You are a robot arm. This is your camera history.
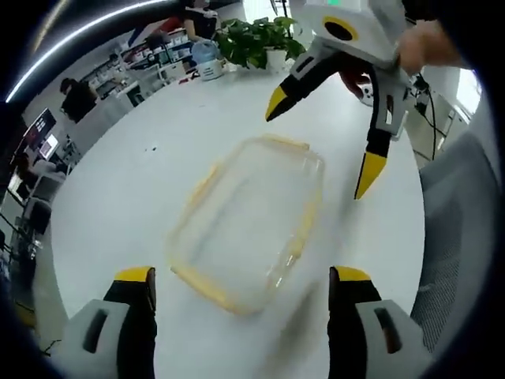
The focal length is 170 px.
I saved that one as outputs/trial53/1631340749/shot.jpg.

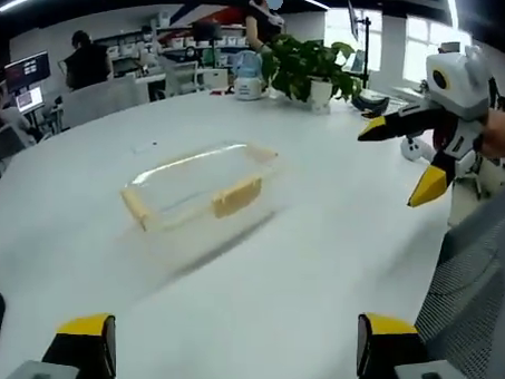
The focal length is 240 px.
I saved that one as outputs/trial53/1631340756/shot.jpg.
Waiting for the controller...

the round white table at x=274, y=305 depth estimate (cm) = 19.6
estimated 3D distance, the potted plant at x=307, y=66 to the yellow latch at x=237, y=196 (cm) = 66.0
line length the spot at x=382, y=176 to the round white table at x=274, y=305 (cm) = 34.2
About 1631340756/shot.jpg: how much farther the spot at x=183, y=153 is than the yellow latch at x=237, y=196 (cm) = 24.8
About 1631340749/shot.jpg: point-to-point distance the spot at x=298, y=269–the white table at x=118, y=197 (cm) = 36.7
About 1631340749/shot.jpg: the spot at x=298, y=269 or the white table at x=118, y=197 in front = spot at x=298, y=269
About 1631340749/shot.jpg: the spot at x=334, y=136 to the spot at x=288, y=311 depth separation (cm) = 14.8
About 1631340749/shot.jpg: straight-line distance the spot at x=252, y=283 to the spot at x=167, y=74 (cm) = 310.7
